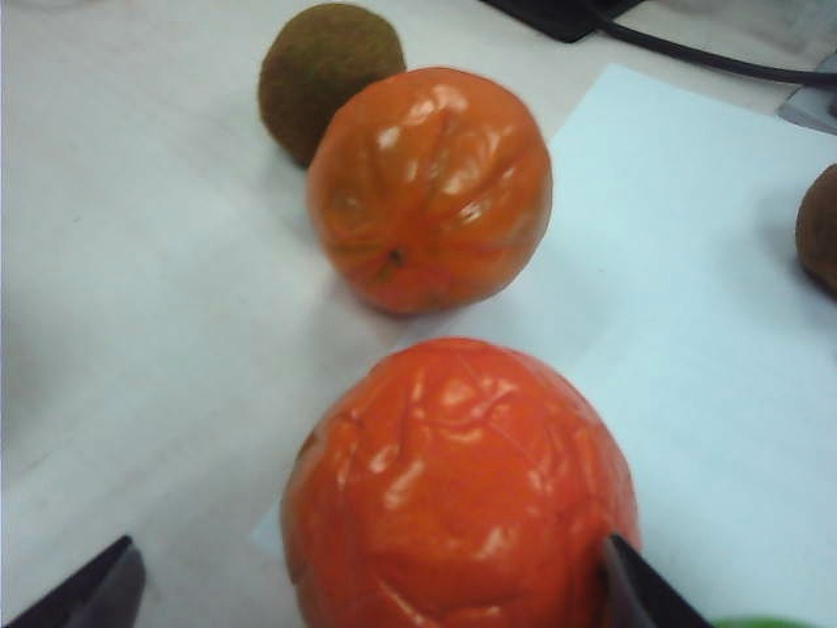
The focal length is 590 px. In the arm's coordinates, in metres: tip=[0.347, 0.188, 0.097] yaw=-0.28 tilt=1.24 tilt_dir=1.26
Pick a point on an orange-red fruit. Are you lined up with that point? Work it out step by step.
Orange-red fruit: at (458, 491)
Where the gripper would land if lowered straight down: (370, 543)
Gap right in the image ~ 0.014 m
Gap up in the image ~ 0.007 m
Image right, in the arm's axes = (cos(yaw), sin(yaw)) = (cos(-0.28), sin(-0.28)) = (0.961, -0.276)
Image up, in the arm's axes = (-sin(yaw), cos(yaw)) = (0.276, 0.961)
Move = gap right * image right + gap up * image up = 0.014 * (0.961, -0.276) + 0.007 * (0.276, 0.961) = (0.015, 0.003) m
Target = tip + move = (0.347, 0.188) + (0.015, 0.003) = (0.362, 0.191) m
Length of the move = sqrt(0.015**2 + 0.003**2) = 0.015 m
Lined up (within 0.02 m)? 0.015 < 0.02, so yes
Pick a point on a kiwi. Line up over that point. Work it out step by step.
Kiwi: at (335, 49)
Where the gripper would land if lowered straight down: (370, 543)
Gap right in the image ~ -0.028 m
Gap up in the image ~ 0.188 m
Image right, in the arm's axes = (cos(yaw), sin(yaw)) = (cos(-0.28), sin(-0.28)) = (0.961, -0.276)
Image up, in the arm's axes = (-sin(yaw), cos(yaw)) = (0.276, 0.961)
Move = gap right * image right + gap up * image up = -0.028 * (0.961, -0.276) + 0.188 * (0.276, 0.961) = (0.025, 0.188) m
Target = tip + move = (0.347, 0.188) + (0.025, 0.188) = (0.372, 0.376) m
Length of the move = sqrt(0.025**2 + 0.188**2) = 0.190 m
Lined up to begin with (within 0.02 m)? 0.190 >= 0.02, so no
